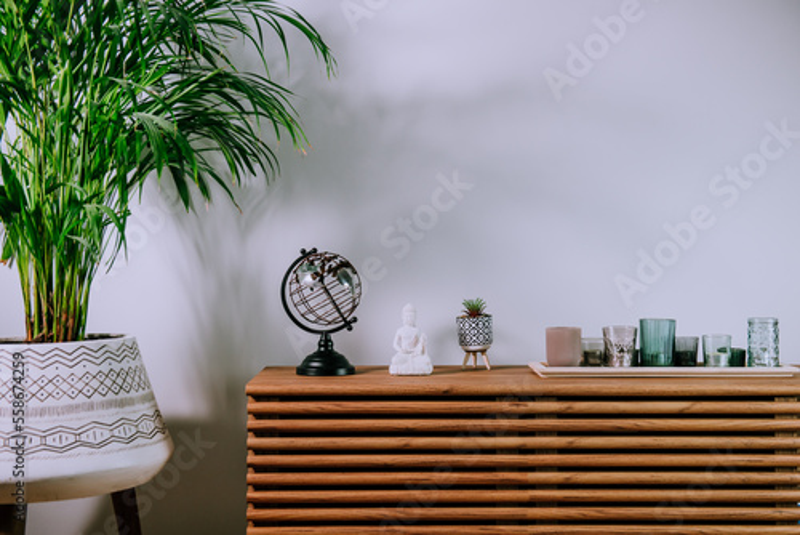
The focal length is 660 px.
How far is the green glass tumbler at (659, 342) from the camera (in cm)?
180.9
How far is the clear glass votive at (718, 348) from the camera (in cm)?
182.0
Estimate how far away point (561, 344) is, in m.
1.826
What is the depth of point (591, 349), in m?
1.844
